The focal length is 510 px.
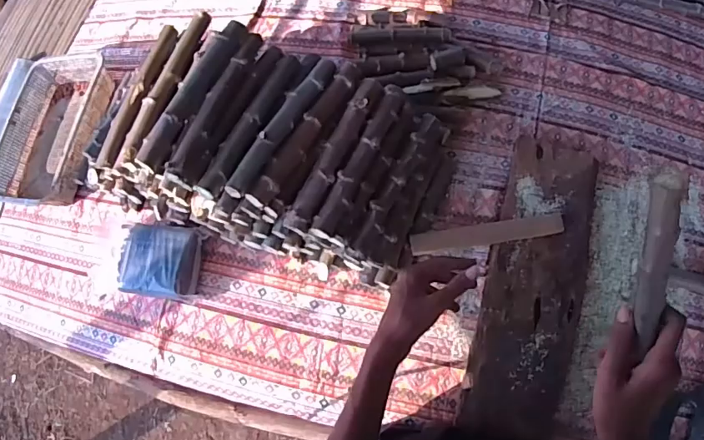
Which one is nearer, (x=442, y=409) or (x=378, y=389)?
(x=378, y=389)

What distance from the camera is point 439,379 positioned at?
649 millimetres

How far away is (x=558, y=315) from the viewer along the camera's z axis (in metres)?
0.623

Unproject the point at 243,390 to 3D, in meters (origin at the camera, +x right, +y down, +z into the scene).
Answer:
(-0.157, 0.234, 0.682)

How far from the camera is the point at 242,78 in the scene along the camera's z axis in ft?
1.968

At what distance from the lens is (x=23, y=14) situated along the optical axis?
1.090 meters

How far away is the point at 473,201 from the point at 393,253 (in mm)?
144

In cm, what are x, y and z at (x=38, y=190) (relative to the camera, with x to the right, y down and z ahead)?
(-62.1, -8.0, 87.4)

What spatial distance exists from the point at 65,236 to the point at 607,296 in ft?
2.937

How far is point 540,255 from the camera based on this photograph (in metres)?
0.647

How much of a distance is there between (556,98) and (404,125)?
267mm

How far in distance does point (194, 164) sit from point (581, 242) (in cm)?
50.4

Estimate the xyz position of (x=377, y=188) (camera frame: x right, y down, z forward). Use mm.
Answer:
(32, -39, 634)

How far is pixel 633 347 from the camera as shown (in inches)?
14.50

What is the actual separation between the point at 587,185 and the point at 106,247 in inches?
29.52

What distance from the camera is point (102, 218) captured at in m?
0.811

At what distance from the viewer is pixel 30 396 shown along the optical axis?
5.347 feet

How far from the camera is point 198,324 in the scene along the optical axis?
72.2 centimetres

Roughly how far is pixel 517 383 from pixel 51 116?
3.216 feet
